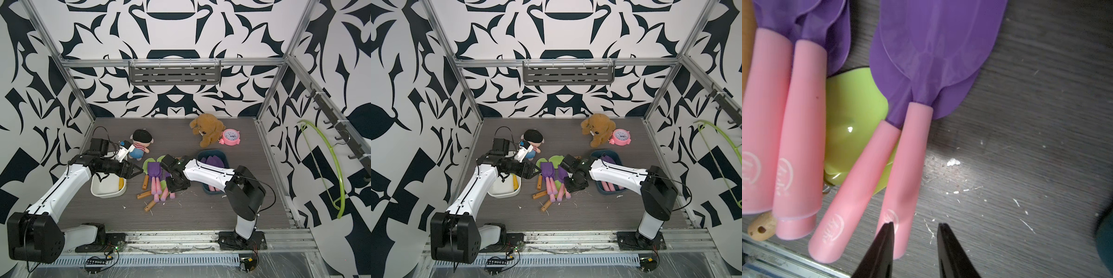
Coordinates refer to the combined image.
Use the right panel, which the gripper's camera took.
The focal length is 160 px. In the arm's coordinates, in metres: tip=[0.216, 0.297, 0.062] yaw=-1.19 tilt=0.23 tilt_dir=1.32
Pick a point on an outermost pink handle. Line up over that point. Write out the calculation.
Outermost pink handle: pixel (908, 165)
Going straight down, the gripper lands at: (930, 182)
Error right in the image ≈ -0.010 m
Error up in the image ≈ 0.033 m
Image right, in the arm's axes = (cos(yaw), sin(yaw)) = (cos(-1.19), sin(-1.19)) = (0.372, -0.928)
Image up, in the arm's axes = (-sin(yaw), cos(yaw)) = (0.928, 0.372)
Move = error right × image right + error up × image up = -0.010 × (0.372, -0.928) + 0.033 × (0.928, 0.372) = (0.027, 0.022) m
Goal = tip + move = (0.216, 0.297) + (0.027, 0.022) = (0.243, 0.319) m
Distance to move = √(0.027² + 0.022²) = 0.035 m
Lined up to begin with (within 0.02 m)? 0.035 ≥ 0.02, so no
